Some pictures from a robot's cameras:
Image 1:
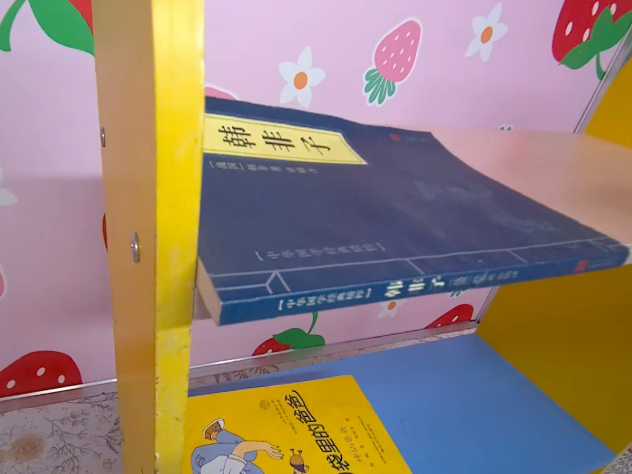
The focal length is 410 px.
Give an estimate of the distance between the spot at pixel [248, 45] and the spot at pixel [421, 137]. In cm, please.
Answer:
28.6 cm.
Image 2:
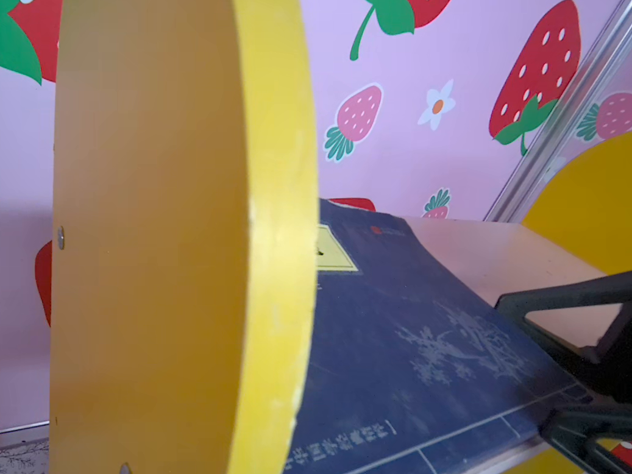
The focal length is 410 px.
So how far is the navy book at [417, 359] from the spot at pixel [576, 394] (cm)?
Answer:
9.0 cm.
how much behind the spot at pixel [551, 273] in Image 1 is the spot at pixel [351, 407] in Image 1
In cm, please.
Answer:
20.9 cm.
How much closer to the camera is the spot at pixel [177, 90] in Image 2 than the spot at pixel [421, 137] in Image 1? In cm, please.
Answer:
22.0 cm.
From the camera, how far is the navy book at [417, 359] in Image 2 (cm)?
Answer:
16.6 cm.
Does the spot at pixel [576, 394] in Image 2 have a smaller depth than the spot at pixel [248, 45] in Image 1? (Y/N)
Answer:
Y.
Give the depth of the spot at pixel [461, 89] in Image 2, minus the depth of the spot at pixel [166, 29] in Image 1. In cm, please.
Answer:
56.5 cm.
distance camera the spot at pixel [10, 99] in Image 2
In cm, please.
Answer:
33.3 cm.
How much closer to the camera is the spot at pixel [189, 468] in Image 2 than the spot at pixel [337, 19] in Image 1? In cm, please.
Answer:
46.5 cm.
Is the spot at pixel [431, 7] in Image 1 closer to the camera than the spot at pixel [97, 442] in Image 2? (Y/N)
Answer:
N.
